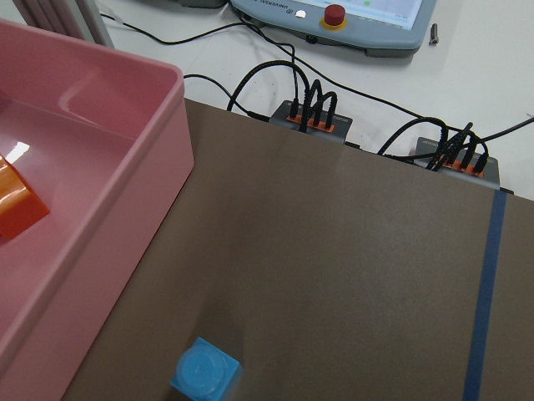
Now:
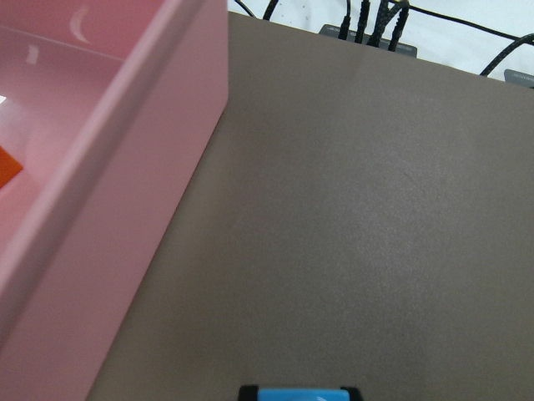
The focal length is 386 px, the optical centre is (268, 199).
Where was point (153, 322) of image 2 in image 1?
[134, 306]
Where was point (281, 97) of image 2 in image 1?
[230, 164]
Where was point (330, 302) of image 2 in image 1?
[245, 298]
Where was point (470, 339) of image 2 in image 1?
[329, 324]
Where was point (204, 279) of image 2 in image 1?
[168, 281]
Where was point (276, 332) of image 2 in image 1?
[209, 314]
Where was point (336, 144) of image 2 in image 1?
[262, 197]
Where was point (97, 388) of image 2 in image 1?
[97, 343]
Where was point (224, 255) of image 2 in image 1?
[181, 266]
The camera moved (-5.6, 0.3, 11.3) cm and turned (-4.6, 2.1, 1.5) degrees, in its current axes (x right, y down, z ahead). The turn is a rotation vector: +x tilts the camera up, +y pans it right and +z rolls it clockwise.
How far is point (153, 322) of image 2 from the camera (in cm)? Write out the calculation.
In image 1: (134, 306)
Lens distortion: small
Corrected for the turn = (134, 306) rotated by (4.6, -2.1, -1.5) degrees = (123, 278)
Parallax in y = 278 - 322 = -44 px
Pixels from centre = 278 - 199 = 79 px
Depth = (focal length * move down - pixels from centre * move ahead) / parallax = (386 * 0.3 - 79 * 11.3) / (-44) = (115.8 - 892.7) / (-44) = -776.9 / (-44) = 17.7 cm
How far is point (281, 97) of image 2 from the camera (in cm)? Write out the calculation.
In image 1: (230, 164)
Lens distortion: small
Corrected for the turn = (230, 164) rotated by (4.6, -2.1, -1.5) degrees = (214, 133)
Parallax in x = 214 - 281 = -67 px
Pixels from centre = 214 - 268 = -54 px
Depth = (focal length * move right - pixels from centre * move ahead) / parallax = (386 * (-5.6) - (-54) * 11.3) / (-67) = (-2161.6 - (-610.2)) / (-67) = -1551.4 / (-67) = 23.2 cm
